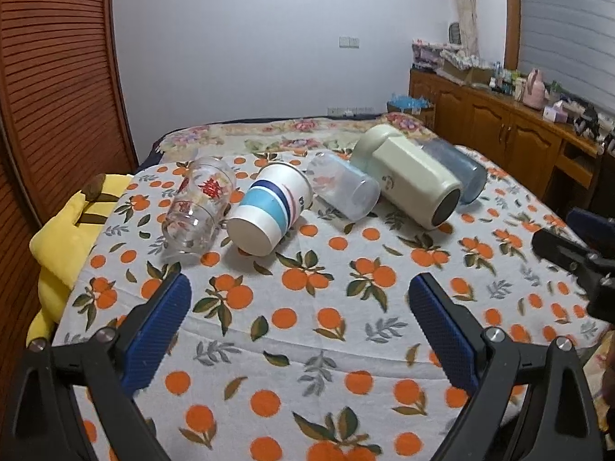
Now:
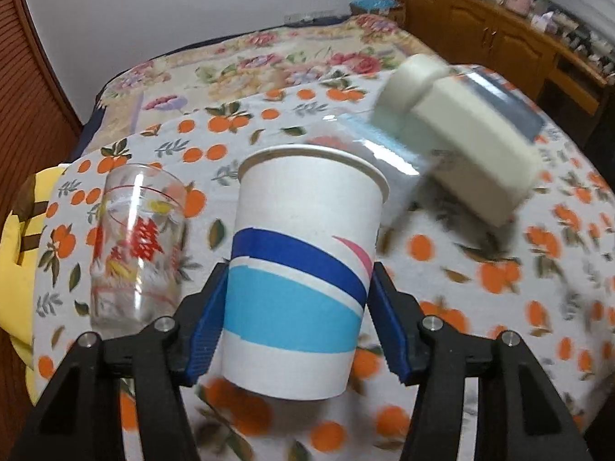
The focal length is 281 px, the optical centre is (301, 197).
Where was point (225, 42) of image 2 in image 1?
[273, 123]
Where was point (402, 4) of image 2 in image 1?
[433, 105]
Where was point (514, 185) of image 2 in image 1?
[430, 191]
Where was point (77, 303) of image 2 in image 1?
[141, 232]
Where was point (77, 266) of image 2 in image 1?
[147, 215]
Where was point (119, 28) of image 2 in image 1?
[182, 90]
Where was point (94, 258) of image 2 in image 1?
[179, 191]
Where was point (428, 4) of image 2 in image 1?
[455, 105]
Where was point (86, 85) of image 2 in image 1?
[143, 133]
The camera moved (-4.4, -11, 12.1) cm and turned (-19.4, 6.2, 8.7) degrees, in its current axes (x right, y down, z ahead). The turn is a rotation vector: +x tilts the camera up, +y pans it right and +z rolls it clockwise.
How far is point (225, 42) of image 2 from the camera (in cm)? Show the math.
In image 1: (273, 123)
Lens distortion: too large to triangulate
Estimated depth ≈ 110.5 cm
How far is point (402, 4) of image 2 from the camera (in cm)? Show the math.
In image 1: (433, 105)
Lens distortion: too large to triangulate
Estimated depth ≈ 151.6 cm
